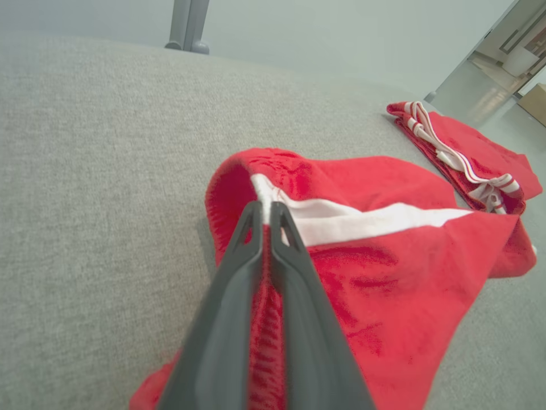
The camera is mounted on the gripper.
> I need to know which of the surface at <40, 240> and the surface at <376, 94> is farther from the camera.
surface at <376, 94>
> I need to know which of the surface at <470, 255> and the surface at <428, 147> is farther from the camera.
surface at <428, 147>
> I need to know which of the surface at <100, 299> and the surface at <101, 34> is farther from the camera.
surface at <101, 34>
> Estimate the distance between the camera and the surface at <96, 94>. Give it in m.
0.19
